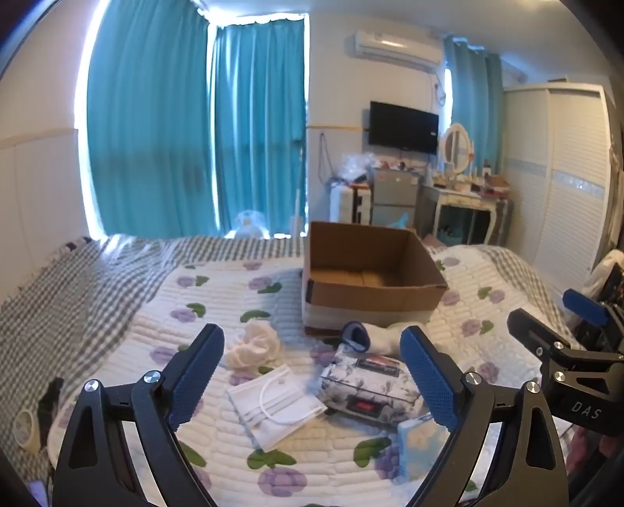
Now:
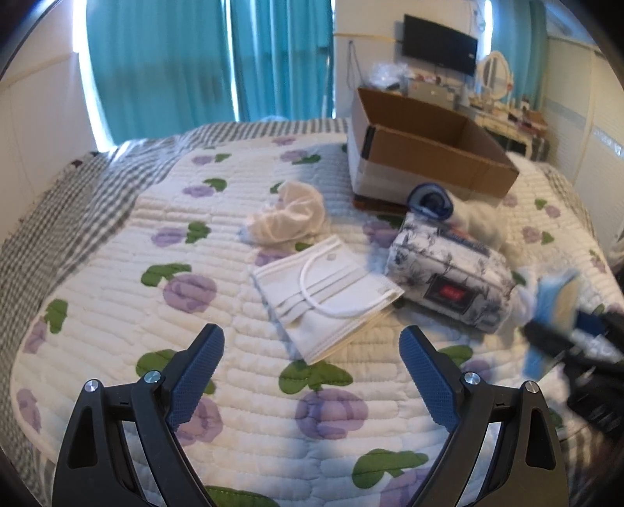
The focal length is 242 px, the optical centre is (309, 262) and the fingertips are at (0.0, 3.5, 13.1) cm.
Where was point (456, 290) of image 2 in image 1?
[367, 404]
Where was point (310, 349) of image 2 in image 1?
[266, 443]
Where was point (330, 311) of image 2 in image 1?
[277, 420]
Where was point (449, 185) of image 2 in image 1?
[379, 314]
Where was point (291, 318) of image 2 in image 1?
[254, 423]
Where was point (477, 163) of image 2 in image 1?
[404, 291]
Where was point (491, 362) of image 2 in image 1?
[400, 451]
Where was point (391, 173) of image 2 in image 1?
[330, 310]
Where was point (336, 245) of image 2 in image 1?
[285, 372]
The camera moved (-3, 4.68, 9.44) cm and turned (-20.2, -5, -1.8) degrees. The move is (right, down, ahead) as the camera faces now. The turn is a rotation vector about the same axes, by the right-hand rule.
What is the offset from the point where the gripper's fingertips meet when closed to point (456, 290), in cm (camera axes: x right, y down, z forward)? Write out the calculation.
Match in image 1: (367, 404)
Lens distortion: too large to triangulate
Depth by eye ≈ 15.3 cm
Right of the camera ≈ 10.8 cm
Down from the camera ≈ 2.1 cm
From the fingertips = (right, down, depth) - fingertips = (10.8, 2.1, 15.3) - (0.0, 3.5, 13.1) = (10.8, -1.4, 2.2) cm
Between the fingers? no
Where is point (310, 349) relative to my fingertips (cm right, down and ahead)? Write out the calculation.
Match in image 1: (266, 443)
Lens distortion: too large to triangulate
Depth by eye ≈ 15.5 cm
Right of the camera ≈ 0.0 cm
Down from the camera ≈ 5.8 cm
From the fingertips = (right, down, depth) - fingertips = (0.0, 5.8, 15.5) - (0.0, 3.5, 13.1) = (0.0, 2.3, 2.4) cm
Between the fingers? no
